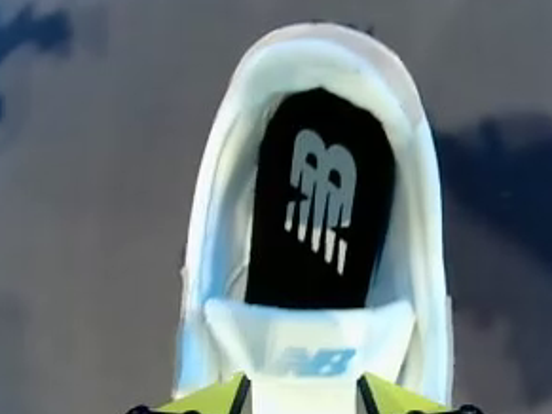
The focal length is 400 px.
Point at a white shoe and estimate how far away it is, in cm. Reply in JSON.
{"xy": [315, 287], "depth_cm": 17.7}
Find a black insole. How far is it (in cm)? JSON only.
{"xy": [323, 183], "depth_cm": 17.0}
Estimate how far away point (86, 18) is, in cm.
21.6
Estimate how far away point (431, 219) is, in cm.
12.7
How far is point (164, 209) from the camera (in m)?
0.224
